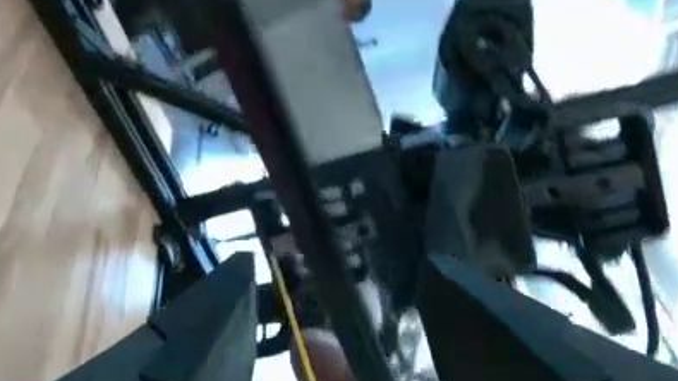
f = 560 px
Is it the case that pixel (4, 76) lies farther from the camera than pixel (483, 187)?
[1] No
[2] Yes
2
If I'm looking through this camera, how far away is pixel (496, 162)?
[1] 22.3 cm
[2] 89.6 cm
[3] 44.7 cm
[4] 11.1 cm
1
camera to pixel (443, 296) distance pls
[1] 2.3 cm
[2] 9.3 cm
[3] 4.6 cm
2
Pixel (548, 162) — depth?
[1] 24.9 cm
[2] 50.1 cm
1
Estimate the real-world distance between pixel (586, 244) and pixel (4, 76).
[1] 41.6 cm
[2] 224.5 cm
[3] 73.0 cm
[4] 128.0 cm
1
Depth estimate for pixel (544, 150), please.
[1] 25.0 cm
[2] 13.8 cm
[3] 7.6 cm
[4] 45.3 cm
1
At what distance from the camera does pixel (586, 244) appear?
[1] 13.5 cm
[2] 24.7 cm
2
